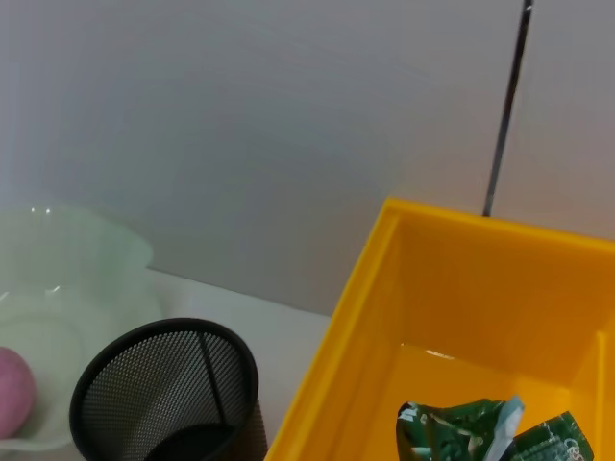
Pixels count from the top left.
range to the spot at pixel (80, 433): 246 mm.
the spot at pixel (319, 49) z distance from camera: 277 mm.
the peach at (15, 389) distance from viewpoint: 330 mm.
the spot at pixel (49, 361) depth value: 391 mm.
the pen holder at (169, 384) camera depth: 304 mm.
